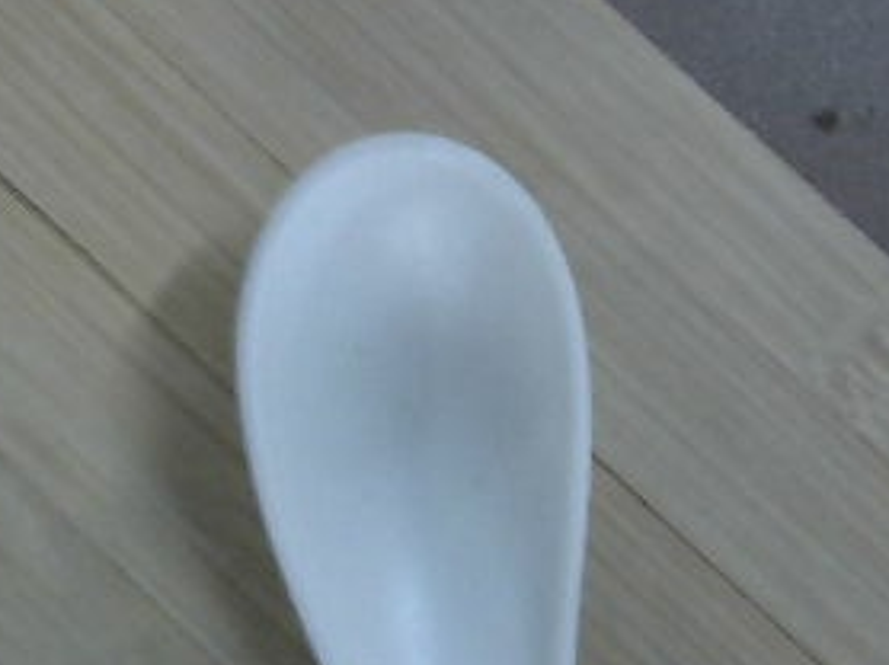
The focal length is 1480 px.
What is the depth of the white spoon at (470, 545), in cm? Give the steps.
True size: about 3.2 cm
Edges: (276, 545), (583, 545)
Size in the image = 583 - 276 = 307 px
Distance = focal length * true size / size in the image = 1480 * 3.2 / 307 = 15.4 cm
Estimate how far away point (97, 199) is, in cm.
16.5
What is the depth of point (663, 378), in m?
0.17
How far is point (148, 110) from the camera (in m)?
0.17
